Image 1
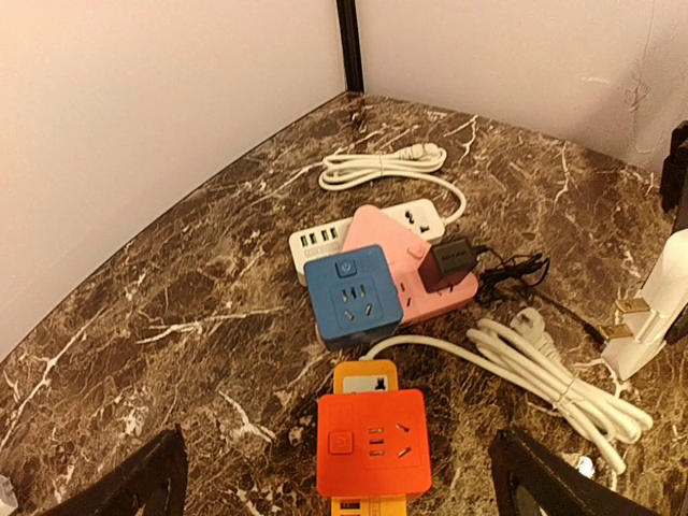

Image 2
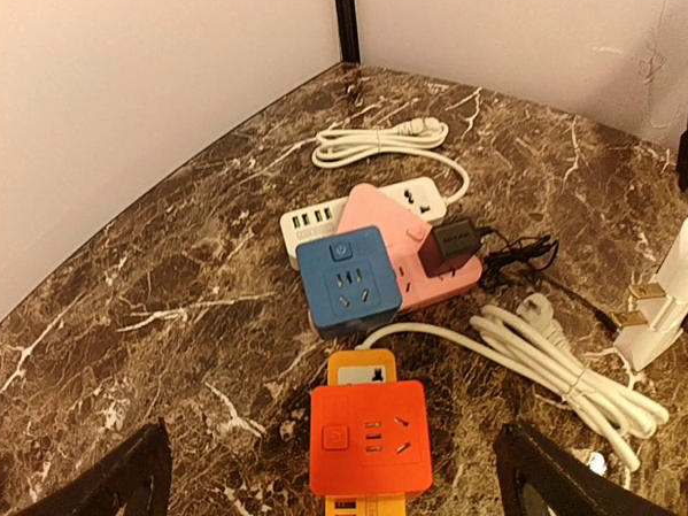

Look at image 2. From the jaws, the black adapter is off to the right as seen in the photo.
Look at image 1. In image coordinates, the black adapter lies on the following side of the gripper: right.
